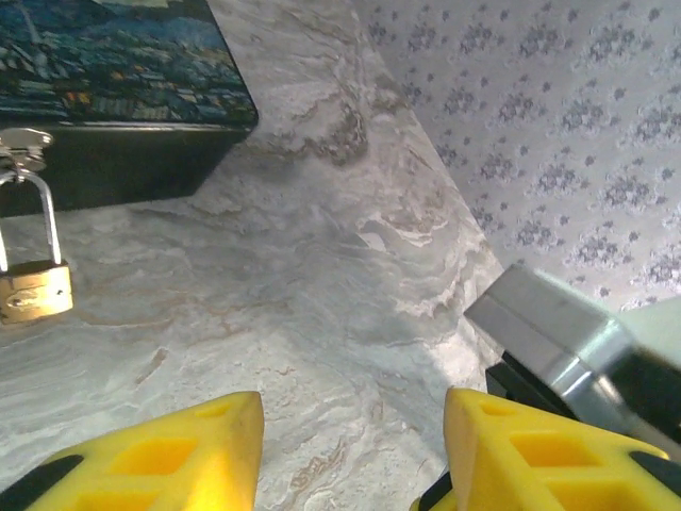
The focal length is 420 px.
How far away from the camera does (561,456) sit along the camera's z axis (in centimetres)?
7.0

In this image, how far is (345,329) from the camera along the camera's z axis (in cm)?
34.4

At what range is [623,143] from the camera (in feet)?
1.730

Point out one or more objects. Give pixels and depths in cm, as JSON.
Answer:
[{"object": "painted box", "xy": [106, 80], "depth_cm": 19.0}, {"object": "hasp", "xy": [21, 144], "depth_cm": 16.5}]

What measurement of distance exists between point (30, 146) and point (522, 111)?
58.7cm

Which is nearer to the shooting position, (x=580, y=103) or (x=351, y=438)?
(x=351, y=438)

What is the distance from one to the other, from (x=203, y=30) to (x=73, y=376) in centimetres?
20.5

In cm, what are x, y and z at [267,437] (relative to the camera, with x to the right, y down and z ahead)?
(-5.0, 11.5, 26.5)

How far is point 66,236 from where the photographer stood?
0.233m

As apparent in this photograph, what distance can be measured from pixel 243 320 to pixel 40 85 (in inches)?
6.76

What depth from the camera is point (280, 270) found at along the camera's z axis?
32.3 centimetres

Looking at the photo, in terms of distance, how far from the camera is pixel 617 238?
22.01 inches

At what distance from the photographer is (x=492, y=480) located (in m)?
0.064

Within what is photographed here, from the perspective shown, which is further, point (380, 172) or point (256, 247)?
point (380, 172)

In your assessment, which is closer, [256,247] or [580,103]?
[256,247]

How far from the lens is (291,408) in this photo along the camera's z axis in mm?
283

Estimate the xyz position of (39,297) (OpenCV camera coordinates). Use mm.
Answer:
(-147, 20, 199)

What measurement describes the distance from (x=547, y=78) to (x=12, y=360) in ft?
2.075
